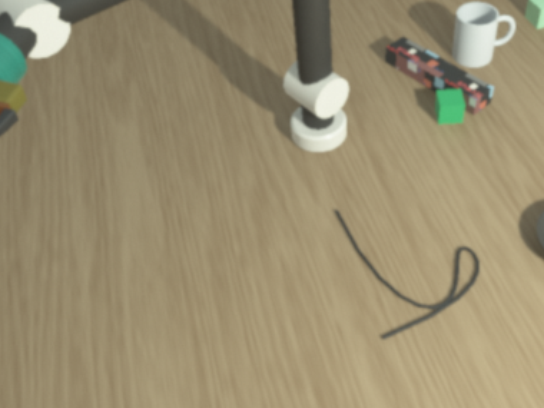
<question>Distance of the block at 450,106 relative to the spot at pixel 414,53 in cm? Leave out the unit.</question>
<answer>15.3</answer>
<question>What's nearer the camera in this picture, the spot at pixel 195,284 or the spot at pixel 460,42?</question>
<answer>spot at pixel 195,284</answer>
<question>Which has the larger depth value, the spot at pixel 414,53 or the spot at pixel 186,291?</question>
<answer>spot at pixel 414,53</answer>
